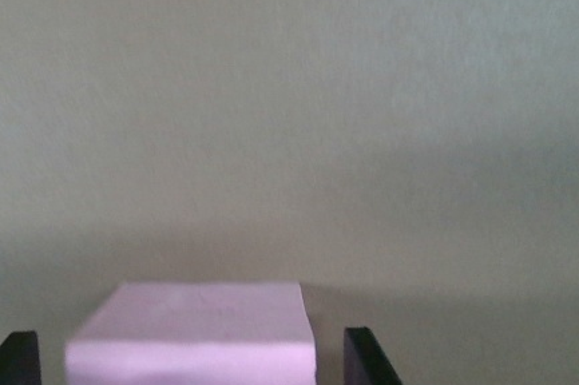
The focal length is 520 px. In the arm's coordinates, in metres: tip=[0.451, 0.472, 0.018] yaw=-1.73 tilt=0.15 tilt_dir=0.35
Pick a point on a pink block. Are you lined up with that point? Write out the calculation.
Pink block: at (190, 373)
Where the gripper would land: (193, 336)
Gap right in the image ≈ 0.003 m
Gap up in the image ≈ 0.004 m
Image right, in the arm's axes = (cos(yaw), sin(yaw)) = (cos(-1.73), sin(-1.73)) = (-0.159, -0.987)
Image up, in the arm's axes = (-sin(yaw), cos(yaw)) = (0.987, -0.159)
Move = gap right * image right + gap up * image up = 0.003 * (-0.159, -0.987) + 0.004 * (0.987, -0.159) = (0.003, -0.004) m
Goal = tip + move = (0.451, 0.472) + (0.003, -0.004) = (0.454, 0.468) m
Length of the move = sqrt(0.003^2 + (-0.004)^2) = 0.005 m
Lined up (within 0.02 m)? 0.005 < 0.02, so yes
